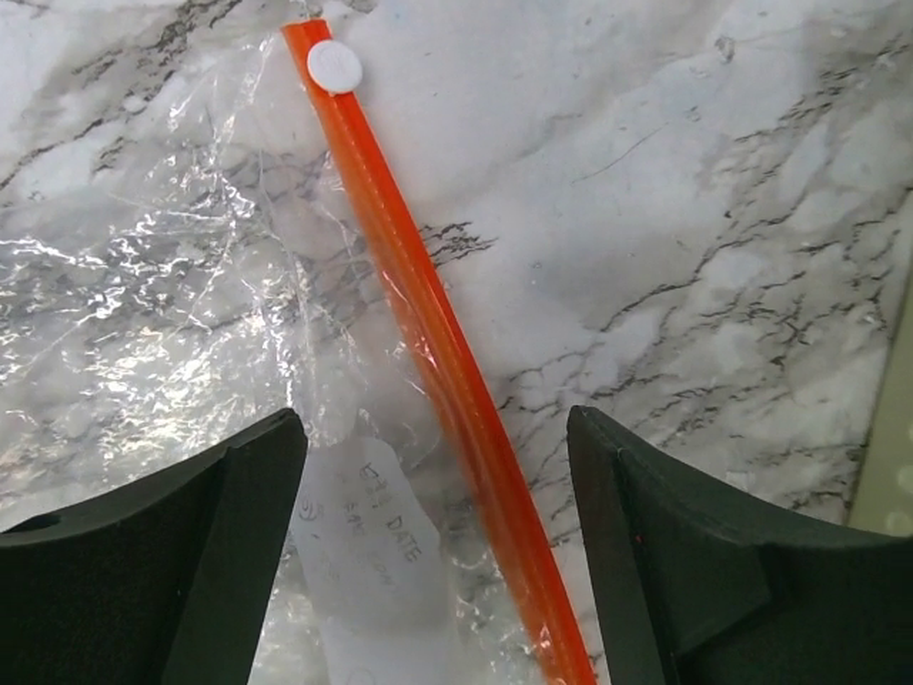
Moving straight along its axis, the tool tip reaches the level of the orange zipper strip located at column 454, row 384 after 21 mm.
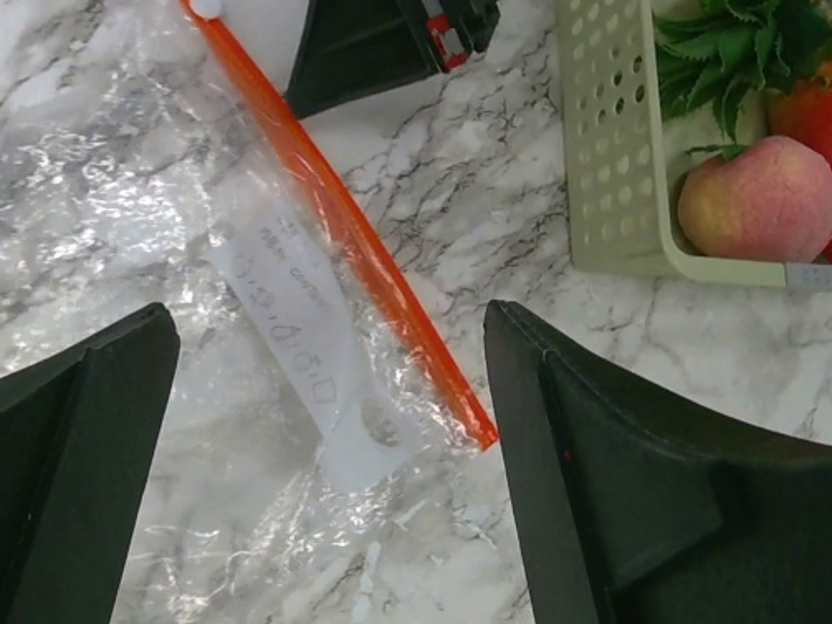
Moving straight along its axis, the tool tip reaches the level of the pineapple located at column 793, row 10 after 216 mm.
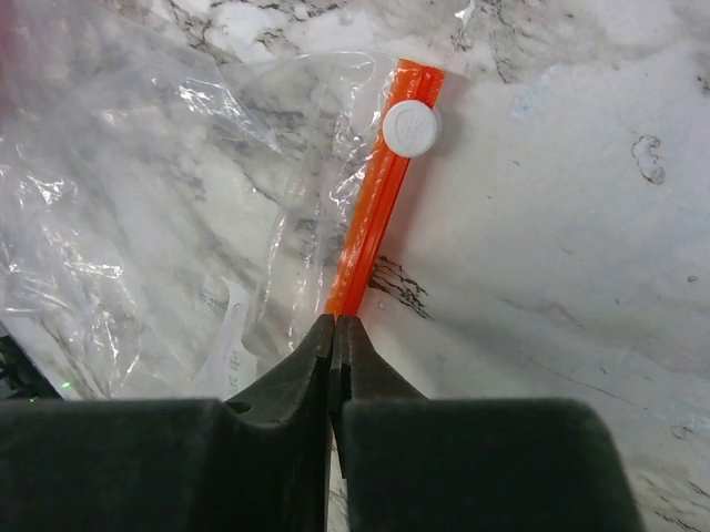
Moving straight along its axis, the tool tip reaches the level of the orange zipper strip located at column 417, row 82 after 36 mm.
